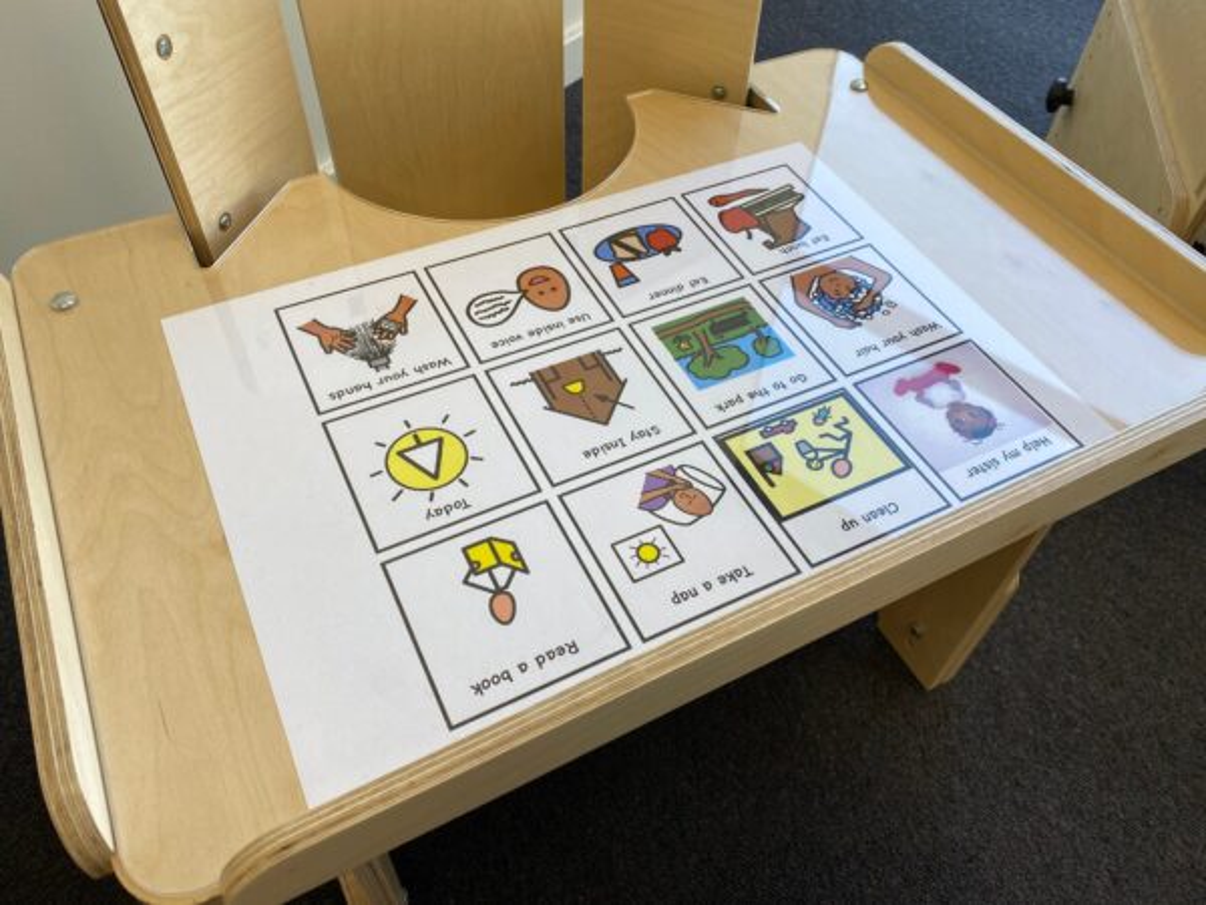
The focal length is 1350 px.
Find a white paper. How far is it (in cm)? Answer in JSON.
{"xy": [583, 443], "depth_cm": 59.2}
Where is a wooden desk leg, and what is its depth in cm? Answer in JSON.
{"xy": [955, 612], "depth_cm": 81.5}
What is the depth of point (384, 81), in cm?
72.4
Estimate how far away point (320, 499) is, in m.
0.563
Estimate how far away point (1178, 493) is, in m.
0.994
